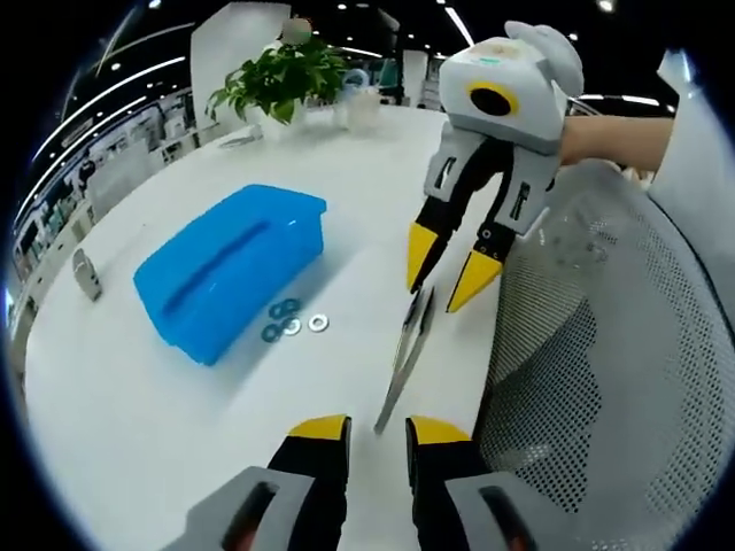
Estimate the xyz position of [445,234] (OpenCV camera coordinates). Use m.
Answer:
(0.044, -0.044, 0.158)

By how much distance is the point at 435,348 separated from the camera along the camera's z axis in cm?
17.2

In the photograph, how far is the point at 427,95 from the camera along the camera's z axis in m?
4.413

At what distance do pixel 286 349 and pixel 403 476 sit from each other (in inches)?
4.67

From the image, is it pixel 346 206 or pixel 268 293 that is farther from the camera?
pixel 346 206

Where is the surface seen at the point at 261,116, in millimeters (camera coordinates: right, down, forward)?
(-343, -524, 487)

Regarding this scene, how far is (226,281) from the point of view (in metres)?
0.140

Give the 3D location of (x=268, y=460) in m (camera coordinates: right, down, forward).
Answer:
(-0.070, 0.101, 0.114)

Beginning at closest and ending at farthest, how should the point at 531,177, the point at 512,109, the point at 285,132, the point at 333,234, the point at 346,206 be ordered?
the point at 512,109 < the point at 531,177 < the point at 333,234 < the point at 346,206 < the point at 285,132

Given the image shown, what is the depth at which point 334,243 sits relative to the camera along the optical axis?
242mm

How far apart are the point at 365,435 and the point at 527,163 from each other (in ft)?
0.653

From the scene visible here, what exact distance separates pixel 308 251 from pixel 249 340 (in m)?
0.095

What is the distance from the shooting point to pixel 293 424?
0.133 m

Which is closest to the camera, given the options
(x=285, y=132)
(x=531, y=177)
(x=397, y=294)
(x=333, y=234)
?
(x=531, y=177)

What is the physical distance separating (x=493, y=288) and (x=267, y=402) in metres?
0.213

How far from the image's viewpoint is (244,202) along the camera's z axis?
0.228 m

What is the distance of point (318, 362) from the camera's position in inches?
6.37

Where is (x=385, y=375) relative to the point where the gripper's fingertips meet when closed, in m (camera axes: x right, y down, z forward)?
(0.000, -0.006, 0.043)

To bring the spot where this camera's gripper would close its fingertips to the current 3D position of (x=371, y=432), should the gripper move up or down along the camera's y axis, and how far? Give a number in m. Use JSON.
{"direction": "down", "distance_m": 0.024}

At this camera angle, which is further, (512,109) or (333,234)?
(333,234)

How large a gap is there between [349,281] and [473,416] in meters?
0.147

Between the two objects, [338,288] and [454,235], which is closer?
[338,288]

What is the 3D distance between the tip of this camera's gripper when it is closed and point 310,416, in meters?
0.055

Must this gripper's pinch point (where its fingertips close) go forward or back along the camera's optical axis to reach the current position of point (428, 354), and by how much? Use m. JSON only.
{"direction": "forward", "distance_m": 0.054}

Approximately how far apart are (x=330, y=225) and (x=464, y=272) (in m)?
0.174

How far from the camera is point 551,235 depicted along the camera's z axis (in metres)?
0.226

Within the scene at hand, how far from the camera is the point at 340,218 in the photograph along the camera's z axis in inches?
10.76
